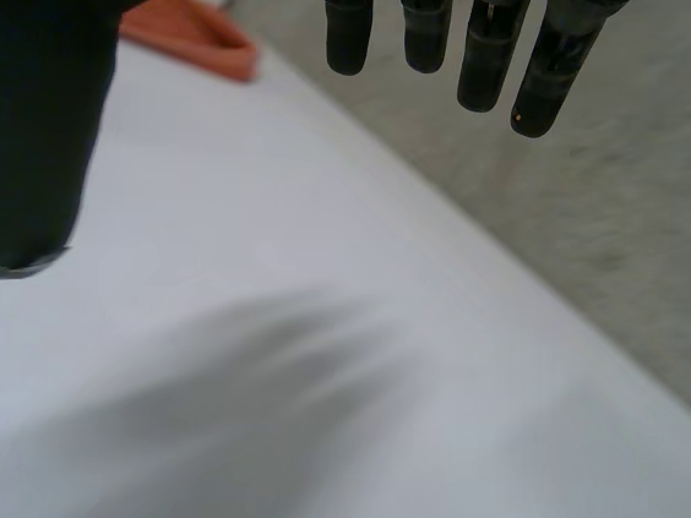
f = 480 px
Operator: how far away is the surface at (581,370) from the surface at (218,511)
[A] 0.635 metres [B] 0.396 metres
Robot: [B] 0.396 metres
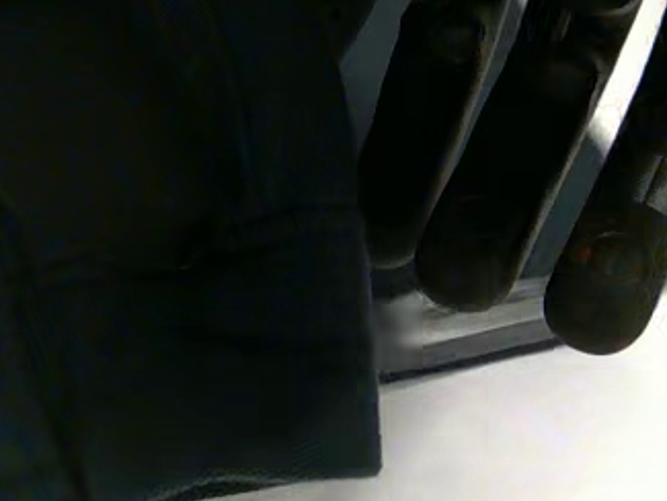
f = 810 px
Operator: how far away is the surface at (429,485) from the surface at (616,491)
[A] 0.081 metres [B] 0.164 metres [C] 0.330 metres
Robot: [A] 0.081 metres
